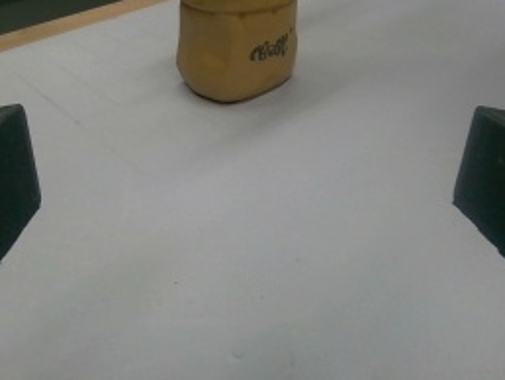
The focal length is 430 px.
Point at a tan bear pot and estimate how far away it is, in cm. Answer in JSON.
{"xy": [237, 24], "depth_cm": 24.9}
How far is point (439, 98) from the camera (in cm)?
27.8
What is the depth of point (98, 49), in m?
0.359
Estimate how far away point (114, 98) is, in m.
0.290
